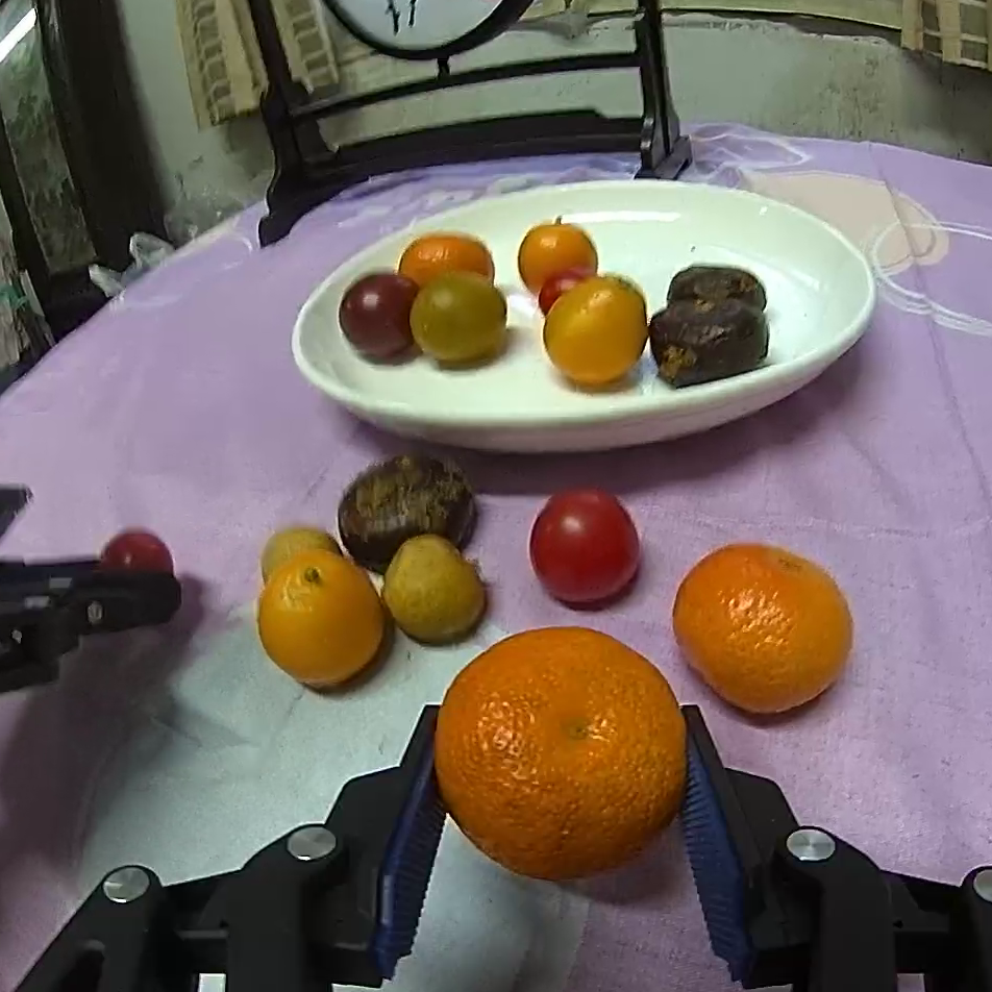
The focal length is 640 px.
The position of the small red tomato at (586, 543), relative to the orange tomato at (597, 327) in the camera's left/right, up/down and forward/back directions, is 1 centimetre left, 7 centimetres down and 4 centimetres back.
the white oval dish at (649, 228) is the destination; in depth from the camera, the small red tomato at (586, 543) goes farther
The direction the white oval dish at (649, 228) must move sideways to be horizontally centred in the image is left.
